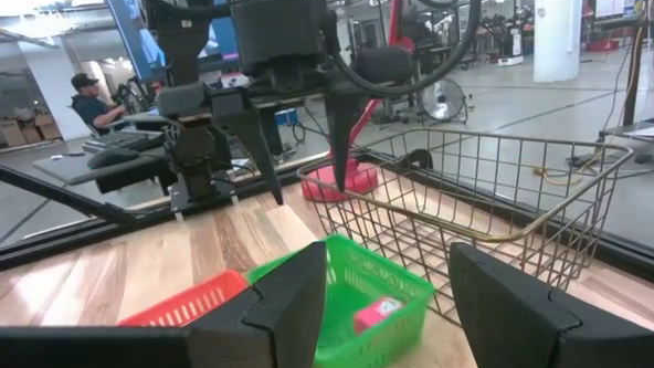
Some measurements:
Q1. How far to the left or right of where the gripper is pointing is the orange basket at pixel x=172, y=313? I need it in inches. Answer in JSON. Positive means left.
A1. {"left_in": 7.1}

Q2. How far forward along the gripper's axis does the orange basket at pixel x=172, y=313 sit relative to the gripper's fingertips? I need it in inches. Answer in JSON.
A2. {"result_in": 7.0}

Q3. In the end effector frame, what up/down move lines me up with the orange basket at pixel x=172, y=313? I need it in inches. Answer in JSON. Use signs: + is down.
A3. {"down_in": 6.5}

